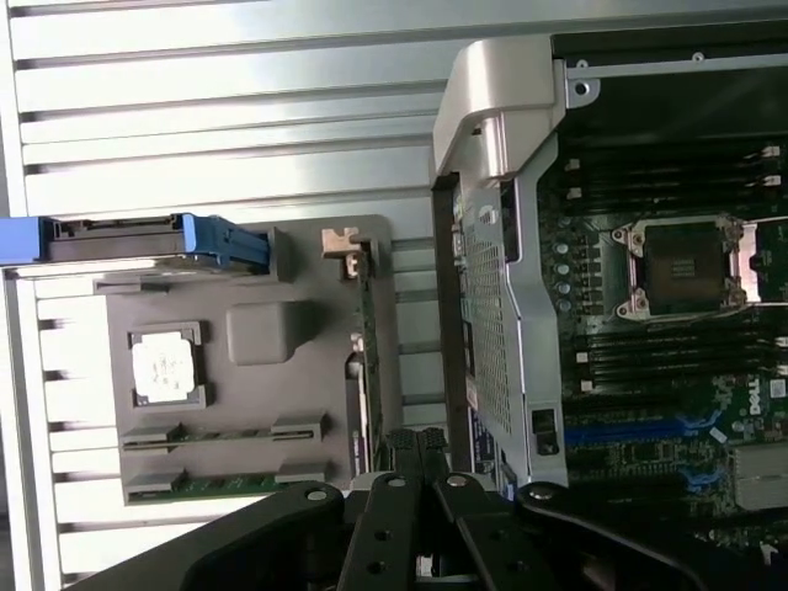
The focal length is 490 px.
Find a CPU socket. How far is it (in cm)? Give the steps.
Position in the image: (682, 261)
Opposite edges: (628, 271), (739, 264)
Size in pixels = √((739 − 628)² + (271 − 264)²) = 111 px
Actual size ≈ 8.2 cm
Depth = focal length × actual size / size in pixels = 490 × 8.2 / 111 = 36.2 cm
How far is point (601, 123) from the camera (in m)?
0.308
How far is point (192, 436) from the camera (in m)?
0.354
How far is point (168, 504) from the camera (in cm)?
37.3
